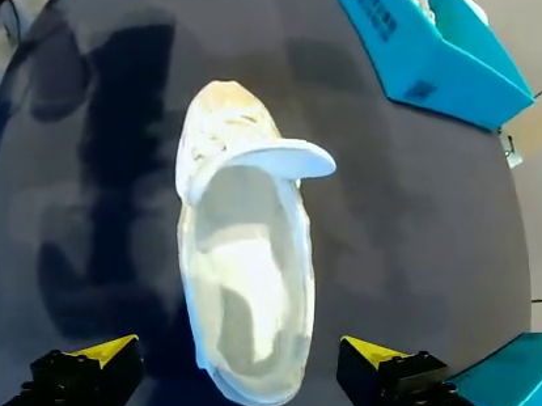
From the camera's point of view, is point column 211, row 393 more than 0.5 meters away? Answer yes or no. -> No
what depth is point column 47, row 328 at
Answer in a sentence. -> Point column 47, row 328 has a depth from the camera of 0.196 meters.
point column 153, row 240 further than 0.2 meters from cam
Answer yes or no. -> Yes
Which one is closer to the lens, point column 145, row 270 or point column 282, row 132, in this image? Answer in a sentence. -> Of point column 282, row 132 and point column 145, row 270, the one nearer the lens is point column 145, row 270.
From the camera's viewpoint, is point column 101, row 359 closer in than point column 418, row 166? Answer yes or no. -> Yes
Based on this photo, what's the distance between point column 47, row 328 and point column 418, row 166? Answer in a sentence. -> Between point column 47, row 328 and point column 418, row 166, the distance is 0.498 meters.
